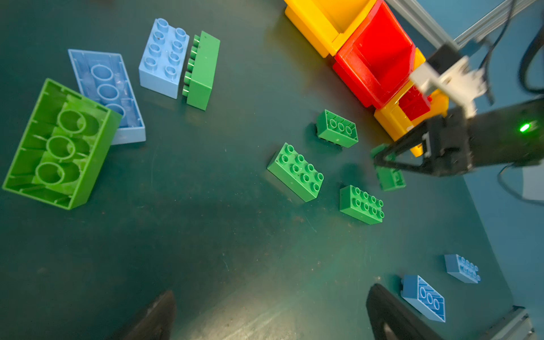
toward the green lego located at (x=199, y=74), the camera-relative depth direction for the green brick located at (x=72, y=126): farther
Pushing the green brick located at (x=72, y=126) to the blue brick located at (x=163, y=58) moves it, in depth from the camera, farther
In this picture, the blue brick located at (x=163, y=58) is positioned, with respect to the green brick located at (x=72, y=126), to the right.
The way the green lego located at (x=199, y=74) must go, vertically in the frame, to land at the green brick located at (x=72, y=126) is down.
As viewed by the camera, the gripper fingers sit, relative to the green lego located at (x=199, y=74), on the right.
Gripper direction (vertical, image) to get closer to the blue brick located at (x=163, y=58): up.
